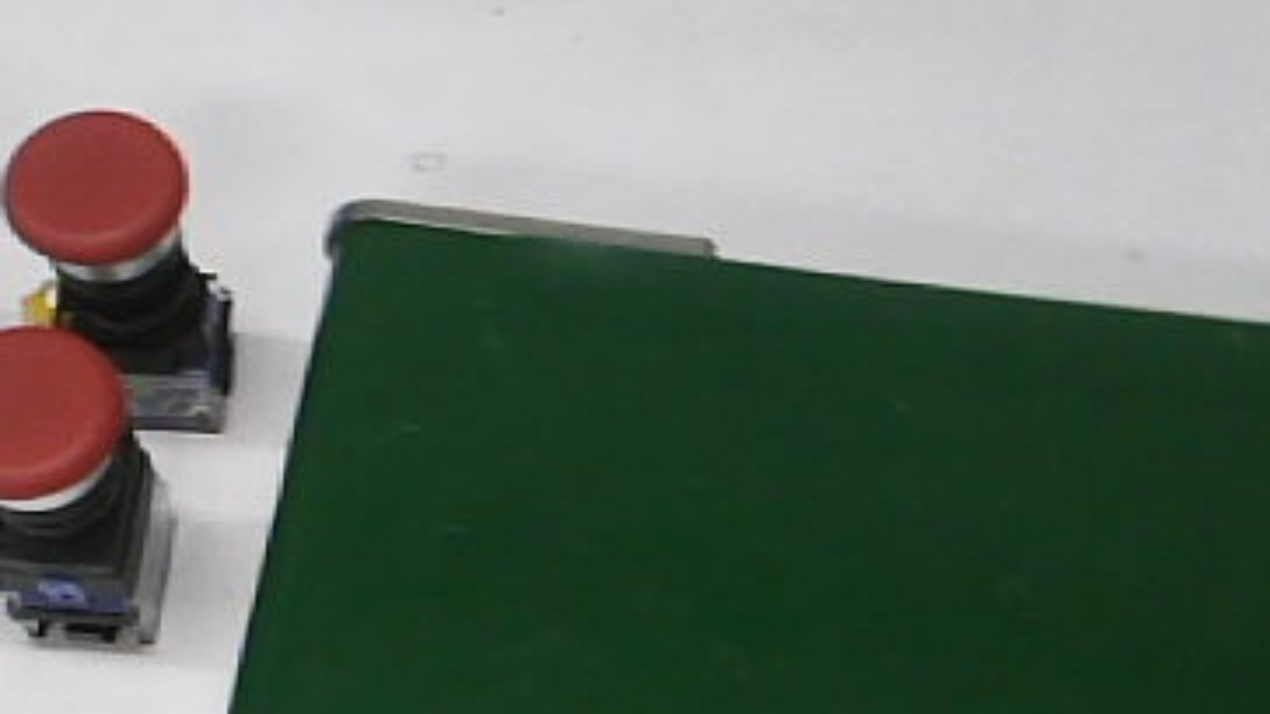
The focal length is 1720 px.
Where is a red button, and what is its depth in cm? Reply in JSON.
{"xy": [96, 180], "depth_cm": 35.5}
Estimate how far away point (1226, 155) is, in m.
0.449
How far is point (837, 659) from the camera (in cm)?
31.3
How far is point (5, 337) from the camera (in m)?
0.338
